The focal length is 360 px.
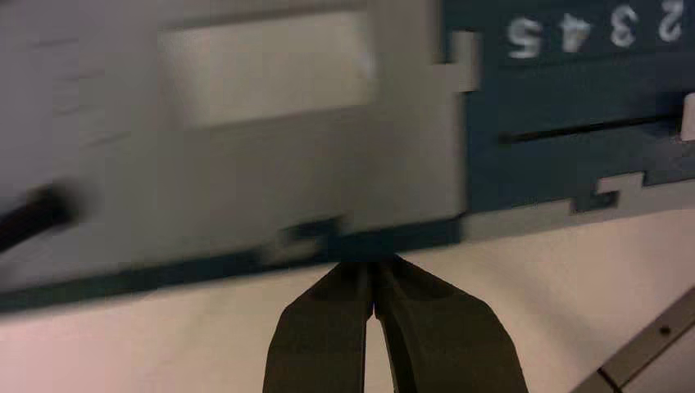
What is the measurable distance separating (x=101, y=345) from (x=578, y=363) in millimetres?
304

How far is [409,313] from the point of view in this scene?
0.272 ft

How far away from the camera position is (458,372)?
0.07 m

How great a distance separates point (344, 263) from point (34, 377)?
21.6cm

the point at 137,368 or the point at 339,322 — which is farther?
the point at 137,368

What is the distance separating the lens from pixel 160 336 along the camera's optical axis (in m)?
0.20

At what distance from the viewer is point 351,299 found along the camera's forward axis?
9.0cm

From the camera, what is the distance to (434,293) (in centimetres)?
9.2

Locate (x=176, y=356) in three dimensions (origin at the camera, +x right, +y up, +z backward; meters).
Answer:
(-0.101, -0.094, -0.209)

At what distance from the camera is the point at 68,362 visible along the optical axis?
20.2 cm

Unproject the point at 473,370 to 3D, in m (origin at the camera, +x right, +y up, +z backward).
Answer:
(0.025, -0.034, -0.069)

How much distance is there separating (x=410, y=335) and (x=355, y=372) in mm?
16

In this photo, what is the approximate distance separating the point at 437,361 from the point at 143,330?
194 mm

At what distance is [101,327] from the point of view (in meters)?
0.20

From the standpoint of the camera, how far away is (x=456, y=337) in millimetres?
72

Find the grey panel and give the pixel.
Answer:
[247, 164]
